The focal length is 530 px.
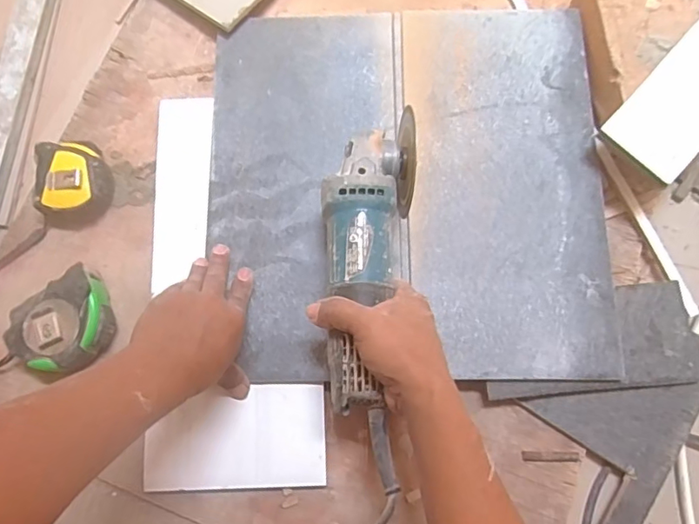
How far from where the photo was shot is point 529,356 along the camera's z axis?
49.3 centimetres

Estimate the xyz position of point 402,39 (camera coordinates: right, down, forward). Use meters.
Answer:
(0.057, -0.236, 0.576)

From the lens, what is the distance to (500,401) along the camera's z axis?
0.511 m

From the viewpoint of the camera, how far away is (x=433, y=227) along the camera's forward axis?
522 millimetres

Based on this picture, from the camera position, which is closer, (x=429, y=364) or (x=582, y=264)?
(x=429, y=364)

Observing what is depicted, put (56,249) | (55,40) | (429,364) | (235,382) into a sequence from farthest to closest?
(55,40)
(56,249)
(235,382)
(429,364)

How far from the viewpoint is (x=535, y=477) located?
19.49 inches

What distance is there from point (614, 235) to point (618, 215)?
0.071 ft

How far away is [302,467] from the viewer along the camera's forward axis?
0.483 metres

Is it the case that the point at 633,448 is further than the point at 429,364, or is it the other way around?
the point at 633,448

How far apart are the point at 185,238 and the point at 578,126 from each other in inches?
16.23

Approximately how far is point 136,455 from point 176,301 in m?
0.177

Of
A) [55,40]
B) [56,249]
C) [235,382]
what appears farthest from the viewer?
[55,40]

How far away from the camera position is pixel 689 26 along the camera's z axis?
21.54 inches

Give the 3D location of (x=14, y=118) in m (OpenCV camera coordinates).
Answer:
(-0.350, -0.149, 0.556)

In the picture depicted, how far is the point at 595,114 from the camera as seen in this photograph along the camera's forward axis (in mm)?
551

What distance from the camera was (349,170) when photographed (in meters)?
0.461

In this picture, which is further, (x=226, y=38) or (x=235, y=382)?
(x=226, y=38)

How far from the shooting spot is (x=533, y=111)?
55.3 cm

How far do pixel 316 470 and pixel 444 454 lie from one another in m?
0.173

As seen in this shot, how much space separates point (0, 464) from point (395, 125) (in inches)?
17.50

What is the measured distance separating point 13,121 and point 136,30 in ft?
0.546

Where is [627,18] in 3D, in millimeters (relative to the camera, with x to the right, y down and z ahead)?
(279, -244, 547)
